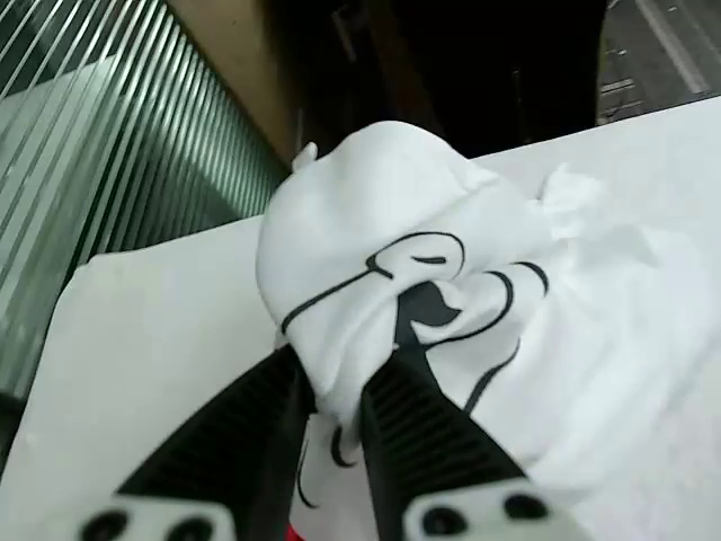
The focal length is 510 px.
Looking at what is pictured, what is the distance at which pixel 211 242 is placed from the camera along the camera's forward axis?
59.0 cm

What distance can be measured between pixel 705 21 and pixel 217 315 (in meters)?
1.72

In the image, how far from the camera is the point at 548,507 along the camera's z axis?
75 mm

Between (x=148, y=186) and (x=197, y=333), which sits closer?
(x=197, y=333)

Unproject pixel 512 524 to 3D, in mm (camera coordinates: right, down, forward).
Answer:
(21, 35, 72)

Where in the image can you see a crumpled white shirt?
(417, 260)

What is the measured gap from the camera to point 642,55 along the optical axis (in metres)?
1.50

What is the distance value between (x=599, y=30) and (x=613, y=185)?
0.72 metres

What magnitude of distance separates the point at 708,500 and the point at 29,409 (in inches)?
23.98

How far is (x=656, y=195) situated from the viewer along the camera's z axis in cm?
43.8

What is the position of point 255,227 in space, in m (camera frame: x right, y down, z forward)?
(-0.120, -0.051, 0.581)

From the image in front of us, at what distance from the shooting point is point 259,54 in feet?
4.38

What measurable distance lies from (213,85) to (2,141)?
536 millimetres

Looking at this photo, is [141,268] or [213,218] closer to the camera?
[141,268]

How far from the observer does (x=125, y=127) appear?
83.7 cm

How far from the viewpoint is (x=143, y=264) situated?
0.61 m

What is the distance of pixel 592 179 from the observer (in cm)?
46.3

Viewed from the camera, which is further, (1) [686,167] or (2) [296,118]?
(2) [296,118]
